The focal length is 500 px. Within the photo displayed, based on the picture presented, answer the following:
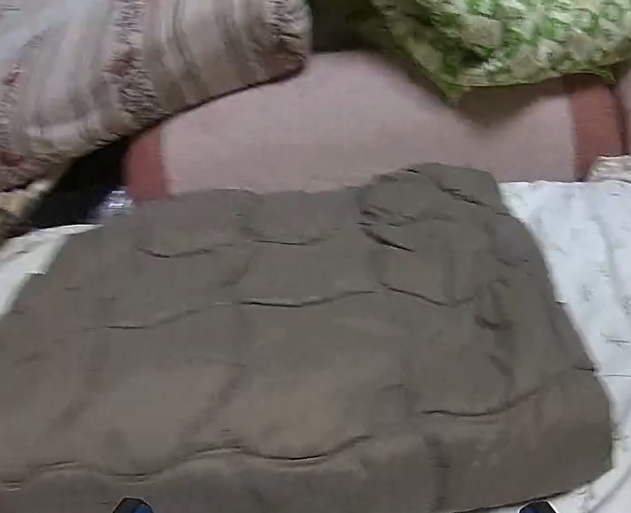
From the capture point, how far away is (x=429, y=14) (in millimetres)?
615

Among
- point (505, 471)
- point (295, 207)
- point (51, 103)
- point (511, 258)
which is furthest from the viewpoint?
point (51, 103)

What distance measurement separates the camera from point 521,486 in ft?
0.754

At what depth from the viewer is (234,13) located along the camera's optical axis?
0.663 m

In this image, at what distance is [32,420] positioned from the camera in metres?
0.265

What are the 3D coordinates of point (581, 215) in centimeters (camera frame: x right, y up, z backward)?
(32.4, 6.5, -55.1)

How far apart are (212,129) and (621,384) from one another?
2.137ft

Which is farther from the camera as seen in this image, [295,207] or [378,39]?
[378,39]

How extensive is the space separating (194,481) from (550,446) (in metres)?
0.191

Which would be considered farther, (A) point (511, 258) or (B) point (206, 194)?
(B) point (206, 194)

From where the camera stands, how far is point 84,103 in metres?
0.729

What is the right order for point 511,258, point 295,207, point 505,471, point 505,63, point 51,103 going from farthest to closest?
point 51,103
point 505,63
point 295,207
point 511,258
point 505,471

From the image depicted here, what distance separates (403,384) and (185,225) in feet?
0.793

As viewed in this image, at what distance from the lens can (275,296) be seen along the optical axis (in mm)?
309

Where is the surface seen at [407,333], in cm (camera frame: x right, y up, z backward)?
(5.3, -4.4, -28.0)

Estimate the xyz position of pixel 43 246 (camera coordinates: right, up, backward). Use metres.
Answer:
(-0.481, 0.039, -0.789)

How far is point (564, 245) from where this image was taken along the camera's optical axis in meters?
0.495

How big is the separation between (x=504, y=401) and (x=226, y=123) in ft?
2.074

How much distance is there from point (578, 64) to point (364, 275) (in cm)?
53.5

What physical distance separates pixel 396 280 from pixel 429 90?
1.543ft

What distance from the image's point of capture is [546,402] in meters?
0.224

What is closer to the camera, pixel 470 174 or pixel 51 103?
pixel 470 174

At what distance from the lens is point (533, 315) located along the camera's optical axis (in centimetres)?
26.9
